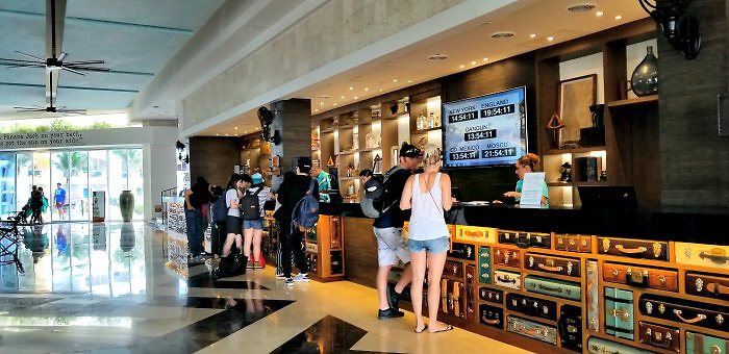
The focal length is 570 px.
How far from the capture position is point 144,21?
10789 mm

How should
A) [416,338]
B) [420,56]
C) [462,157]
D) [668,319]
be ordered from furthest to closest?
[462,157] > [420,56] > [416,338] > [668,319]

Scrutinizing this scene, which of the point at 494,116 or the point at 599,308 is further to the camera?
the point at 494,116

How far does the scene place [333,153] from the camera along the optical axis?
43.7 feet

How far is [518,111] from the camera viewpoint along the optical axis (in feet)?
25.0

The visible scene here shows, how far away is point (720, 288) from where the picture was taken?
2.96m

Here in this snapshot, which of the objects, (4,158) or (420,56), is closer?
(420,56)

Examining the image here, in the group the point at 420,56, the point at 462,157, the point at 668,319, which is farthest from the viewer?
the point at 462,157

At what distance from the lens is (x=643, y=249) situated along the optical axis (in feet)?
11.0

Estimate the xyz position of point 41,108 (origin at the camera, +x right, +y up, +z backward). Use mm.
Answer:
(-11490, 2424, -20297)

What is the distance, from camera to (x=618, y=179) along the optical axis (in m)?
6.59

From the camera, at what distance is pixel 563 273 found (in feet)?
12.6

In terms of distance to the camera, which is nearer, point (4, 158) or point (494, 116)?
point (494, 116)

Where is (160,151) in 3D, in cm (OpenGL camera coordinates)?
(-871, 109, -2444)

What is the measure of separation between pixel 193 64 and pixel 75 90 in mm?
7840

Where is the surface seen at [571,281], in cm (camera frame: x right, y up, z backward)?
(137, -69, -377)

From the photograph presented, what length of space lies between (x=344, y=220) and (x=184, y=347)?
123 inches

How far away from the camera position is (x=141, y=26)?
11.1 metres

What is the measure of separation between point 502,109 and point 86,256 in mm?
8378

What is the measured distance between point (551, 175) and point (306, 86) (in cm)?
383

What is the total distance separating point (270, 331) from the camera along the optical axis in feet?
15.9

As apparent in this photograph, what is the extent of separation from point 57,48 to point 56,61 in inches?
46.8

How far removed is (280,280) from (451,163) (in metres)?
3.23
